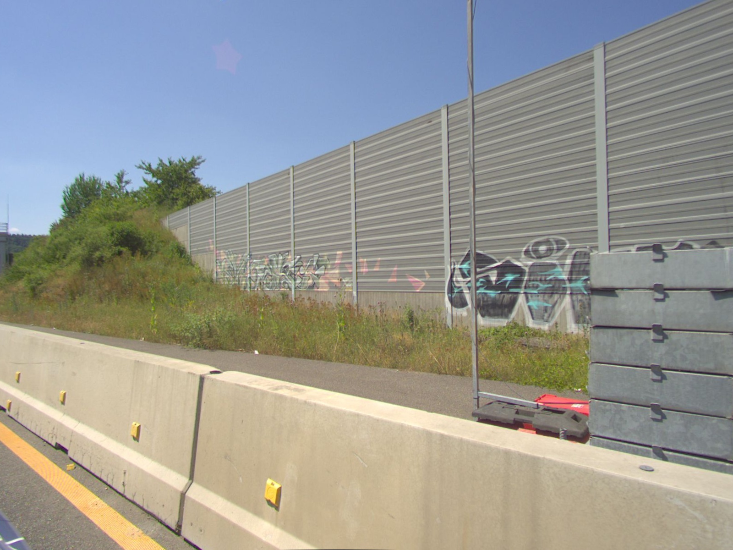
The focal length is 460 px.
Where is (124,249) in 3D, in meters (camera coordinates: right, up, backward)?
(-13.56, 1.42, -24.89)

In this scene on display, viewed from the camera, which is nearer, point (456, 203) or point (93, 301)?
point (456, 203)

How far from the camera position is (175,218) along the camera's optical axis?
29.5 m

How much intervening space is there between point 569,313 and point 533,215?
2.28m

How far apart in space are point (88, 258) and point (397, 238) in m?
18.6

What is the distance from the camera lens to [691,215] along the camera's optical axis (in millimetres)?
8397

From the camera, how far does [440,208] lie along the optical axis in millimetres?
12783

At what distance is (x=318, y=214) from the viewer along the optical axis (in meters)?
17.2

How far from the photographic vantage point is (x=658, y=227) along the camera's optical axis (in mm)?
8840

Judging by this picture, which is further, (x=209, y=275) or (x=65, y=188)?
(x=65, y=188)

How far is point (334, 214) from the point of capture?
16.5m

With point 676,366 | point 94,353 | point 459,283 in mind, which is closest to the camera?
point 676,366

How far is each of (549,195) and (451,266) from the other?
122 inches

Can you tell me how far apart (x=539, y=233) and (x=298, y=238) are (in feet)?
33.4

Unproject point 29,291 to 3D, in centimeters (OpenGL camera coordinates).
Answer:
(-1809, -87, -2350)

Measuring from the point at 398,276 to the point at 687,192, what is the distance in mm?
7414

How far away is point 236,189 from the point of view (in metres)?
22.2

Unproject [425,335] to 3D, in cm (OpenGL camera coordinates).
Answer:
(125, -125, -978)

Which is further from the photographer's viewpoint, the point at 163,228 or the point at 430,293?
the point at 163,228

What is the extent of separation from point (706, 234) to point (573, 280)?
8.15 ft

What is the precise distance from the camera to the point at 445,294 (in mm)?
12647

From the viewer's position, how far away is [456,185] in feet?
40.6

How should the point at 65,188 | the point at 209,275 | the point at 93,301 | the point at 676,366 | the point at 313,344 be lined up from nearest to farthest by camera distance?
the point at 676,366 < the point at 313,344 < the point at 93,301 < the point at 209,275 < the point at 65,188
